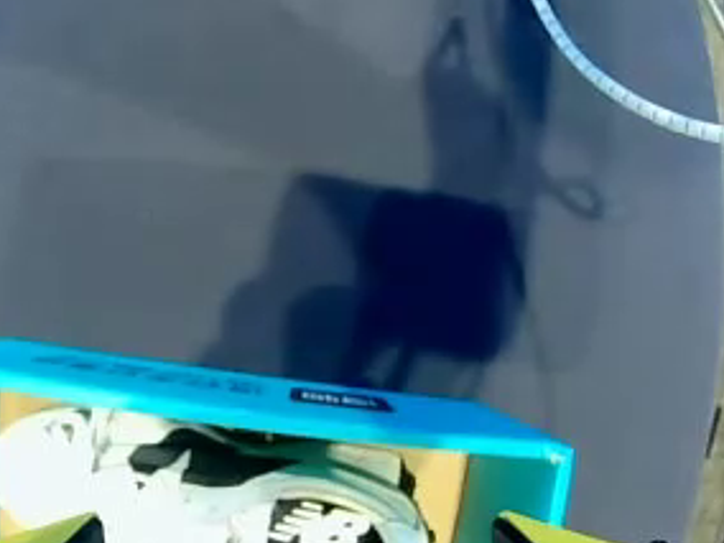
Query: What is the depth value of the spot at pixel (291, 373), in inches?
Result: 14.3
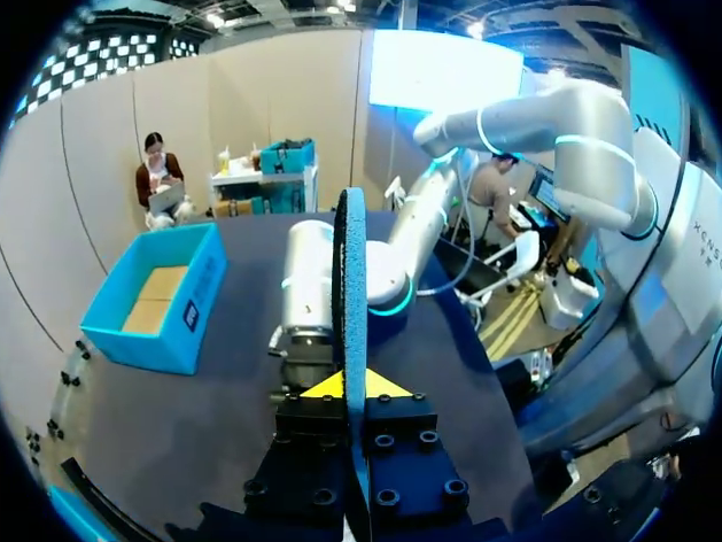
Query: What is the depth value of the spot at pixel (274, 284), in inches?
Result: 23.9
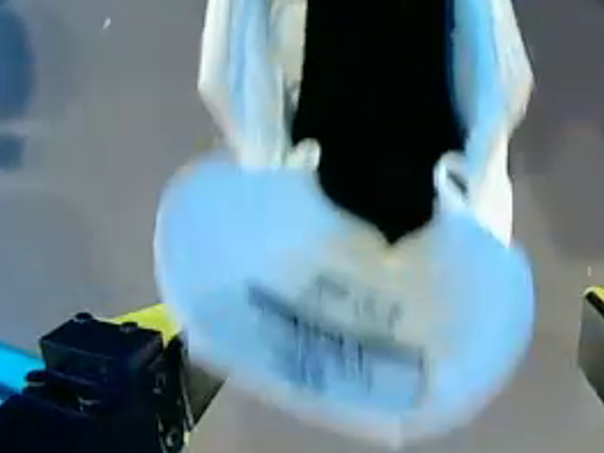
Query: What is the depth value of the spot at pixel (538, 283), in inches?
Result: 9.3
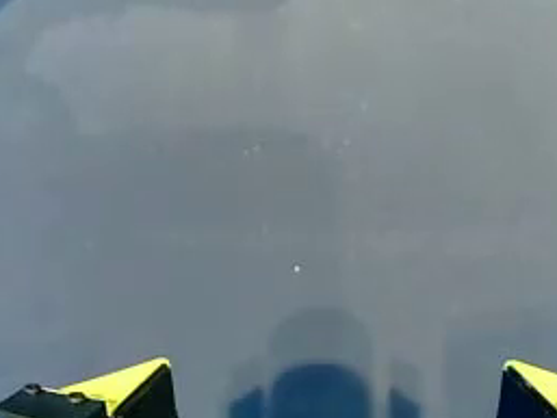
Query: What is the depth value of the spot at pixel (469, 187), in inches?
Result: 12.6
